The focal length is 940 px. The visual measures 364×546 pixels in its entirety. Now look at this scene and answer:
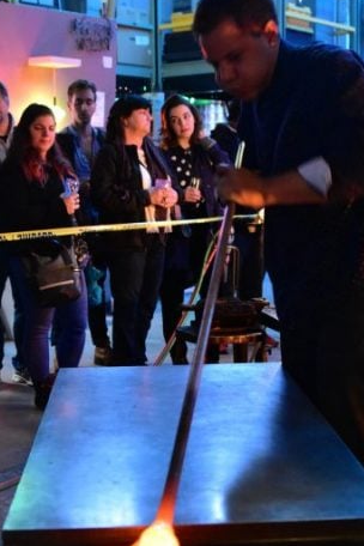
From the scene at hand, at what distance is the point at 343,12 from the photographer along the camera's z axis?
16.3 meters

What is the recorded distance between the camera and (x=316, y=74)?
2.70 m

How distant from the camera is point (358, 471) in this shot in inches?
83.8

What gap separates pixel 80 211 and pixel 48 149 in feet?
2.02

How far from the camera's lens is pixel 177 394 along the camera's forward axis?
9.25 ft

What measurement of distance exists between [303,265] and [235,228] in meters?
4.52

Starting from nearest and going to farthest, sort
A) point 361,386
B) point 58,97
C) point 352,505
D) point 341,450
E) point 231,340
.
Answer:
point 352,505 < point 341,450 < point 361,386 < point 231,340 < point 58,97

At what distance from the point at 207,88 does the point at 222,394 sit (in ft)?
41.4

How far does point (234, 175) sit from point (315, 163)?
0.21m

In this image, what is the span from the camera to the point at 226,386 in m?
2.93

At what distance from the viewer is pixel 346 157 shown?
2.55 meters

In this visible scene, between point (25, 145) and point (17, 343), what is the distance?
156cm

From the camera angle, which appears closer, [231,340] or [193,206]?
[231,340]

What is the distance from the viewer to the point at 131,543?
180 cm

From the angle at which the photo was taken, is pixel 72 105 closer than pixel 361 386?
No

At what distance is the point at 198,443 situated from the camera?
235cm

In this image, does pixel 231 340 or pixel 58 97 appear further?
pixel 58 97

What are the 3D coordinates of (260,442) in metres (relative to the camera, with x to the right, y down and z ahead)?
(0.20, 0.43, 2.36)

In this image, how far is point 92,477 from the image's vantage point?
2102mm

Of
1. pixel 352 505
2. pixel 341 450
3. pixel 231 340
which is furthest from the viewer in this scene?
pixel 231 340

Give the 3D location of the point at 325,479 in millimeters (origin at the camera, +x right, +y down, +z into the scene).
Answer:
(319, 460, 2077)

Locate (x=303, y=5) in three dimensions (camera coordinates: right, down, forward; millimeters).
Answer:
(1937, -4257, 15158)

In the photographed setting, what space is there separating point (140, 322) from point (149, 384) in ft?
10.8
